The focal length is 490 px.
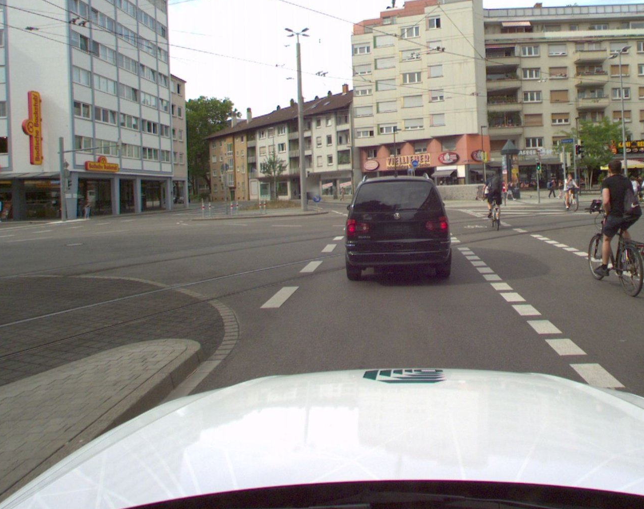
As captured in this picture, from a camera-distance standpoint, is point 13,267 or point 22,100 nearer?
point 13,267

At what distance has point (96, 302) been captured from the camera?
8083 mm

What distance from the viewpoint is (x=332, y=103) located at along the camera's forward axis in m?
71.1

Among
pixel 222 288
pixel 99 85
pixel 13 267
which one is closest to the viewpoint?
pixel 222 288

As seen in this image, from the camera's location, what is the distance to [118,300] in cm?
811

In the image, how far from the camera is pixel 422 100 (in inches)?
2173

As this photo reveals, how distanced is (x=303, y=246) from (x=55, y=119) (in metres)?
35.5

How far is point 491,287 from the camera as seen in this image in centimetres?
712

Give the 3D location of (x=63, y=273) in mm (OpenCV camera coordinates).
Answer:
(-5281, 291, 11406)

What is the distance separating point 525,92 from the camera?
5334 centimetres

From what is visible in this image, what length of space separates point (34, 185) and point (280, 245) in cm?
4314

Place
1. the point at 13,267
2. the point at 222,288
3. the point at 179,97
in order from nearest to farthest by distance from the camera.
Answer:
the point at 222,288 → the point at 13,267 → the point at 179,97

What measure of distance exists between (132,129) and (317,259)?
148 ft

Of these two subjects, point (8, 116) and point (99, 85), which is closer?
point (8, 116)

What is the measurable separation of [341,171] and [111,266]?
55773 mm

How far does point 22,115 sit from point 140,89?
41.3ft

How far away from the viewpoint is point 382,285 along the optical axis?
304 inches

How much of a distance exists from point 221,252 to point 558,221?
38.6ft

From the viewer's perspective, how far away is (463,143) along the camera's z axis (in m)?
51.9

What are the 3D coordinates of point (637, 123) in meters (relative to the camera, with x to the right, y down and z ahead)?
(37.74, -15.04, 51.65)

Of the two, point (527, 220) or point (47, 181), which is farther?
point (47, 181)

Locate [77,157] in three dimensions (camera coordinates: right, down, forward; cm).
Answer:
(-1918, -797, 4214)

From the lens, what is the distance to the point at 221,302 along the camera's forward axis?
7.36 metres
